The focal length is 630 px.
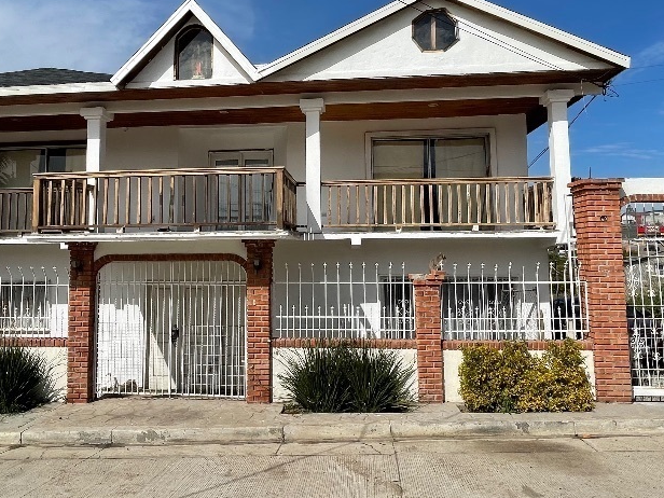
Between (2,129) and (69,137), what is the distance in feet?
5.19

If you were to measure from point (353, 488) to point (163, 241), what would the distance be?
672 cm

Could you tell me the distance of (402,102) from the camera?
1204cm

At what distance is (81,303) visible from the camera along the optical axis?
10086mm

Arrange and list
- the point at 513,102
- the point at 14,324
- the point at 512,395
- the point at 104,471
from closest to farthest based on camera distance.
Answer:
1. the point at 104,471
2. the point at 512,395
3. the point at 14,324
4. the point at 513,102

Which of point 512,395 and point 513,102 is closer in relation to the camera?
point 512,395

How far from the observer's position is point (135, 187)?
457 inches

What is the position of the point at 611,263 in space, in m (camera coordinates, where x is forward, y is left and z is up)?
(9.13, -3.98, -0.18)

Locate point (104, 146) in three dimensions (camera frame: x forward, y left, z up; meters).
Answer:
(12.61, 4.66, 2.12)

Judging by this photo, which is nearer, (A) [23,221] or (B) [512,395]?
(B) [512,395]

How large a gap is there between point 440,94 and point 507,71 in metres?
1.27

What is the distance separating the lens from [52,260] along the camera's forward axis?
13.3m

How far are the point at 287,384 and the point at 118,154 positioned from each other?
7332 mm

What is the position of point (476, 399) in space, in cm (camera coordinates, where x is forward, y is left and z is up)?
(874, -195, -201)

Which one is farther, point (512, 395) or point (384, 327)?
point (384, 327)

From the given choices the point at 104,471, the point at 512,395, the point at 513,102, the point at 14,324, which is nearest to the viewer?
the point at 104,471

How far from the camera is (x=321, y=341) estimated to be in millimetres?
9506

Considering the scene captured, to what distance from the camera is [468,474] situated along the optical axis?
638 cm

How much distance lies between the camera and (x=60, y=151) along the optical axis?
14.4 m

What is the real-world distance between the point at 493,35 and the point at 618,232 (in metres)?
4.85

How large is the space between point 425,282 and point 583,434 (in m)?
2.78

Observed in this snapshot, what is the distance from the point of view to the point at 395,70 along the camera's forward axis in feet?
38.9

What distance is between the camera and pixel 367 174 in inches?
528
